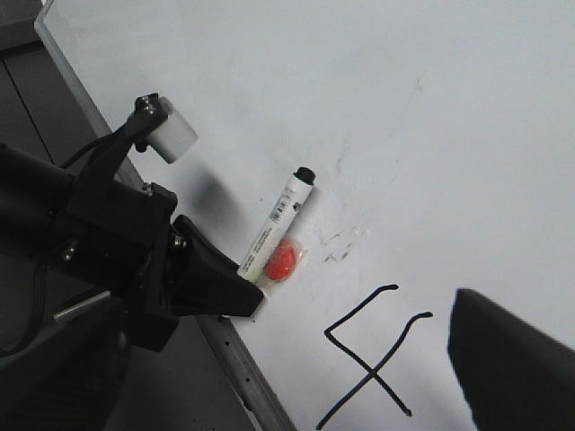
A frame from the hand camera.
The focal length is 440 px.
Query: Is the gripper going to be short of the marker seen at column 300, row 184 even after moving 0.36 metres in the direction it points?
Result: nope
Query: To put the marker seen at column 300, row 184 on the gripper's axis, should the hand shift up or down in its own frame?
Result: down
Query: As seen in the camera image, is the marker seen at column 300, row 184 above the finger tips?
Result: yep
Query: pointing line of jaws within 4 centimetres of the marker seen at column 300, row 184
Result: yep
